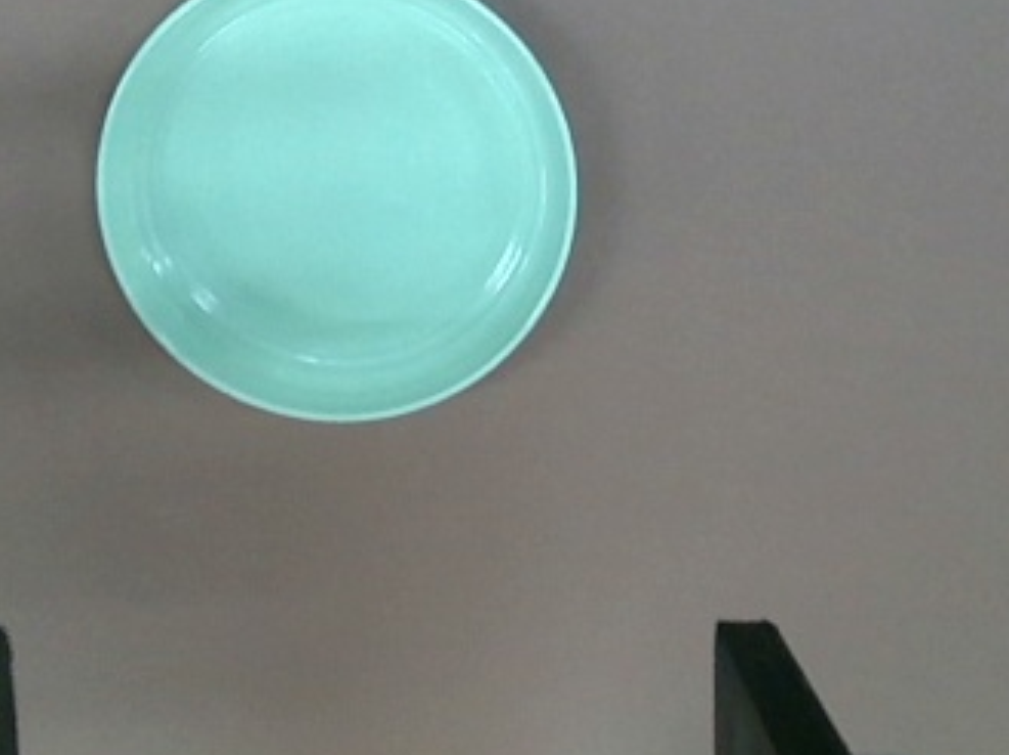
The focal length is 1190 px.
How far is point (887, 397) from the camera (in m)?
0.539
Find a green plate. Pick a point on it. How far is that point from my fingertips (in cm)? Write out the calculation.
Where the fingertips would meet: pixel (364, 646), depth ~ 16.4 cm
Green plate: pixel (338, 188), depth ~ 51.4 cm
Ahead = object depth - fingertip depth = 51.4 - 16.4 = 35.0 cm
Right of the fingertips ~ -3.4 cm
Down from the fingertips ~ -7.1 cm
Straight-line distance = sqrt(ahead**2 + right**2 + down**2) = sqrt(35.0**2 + (-3.4)**2 + (-7.1)**2) = 35.9 cm
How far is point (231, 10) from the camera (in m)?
0.489
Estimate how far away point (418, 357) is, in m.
0.525
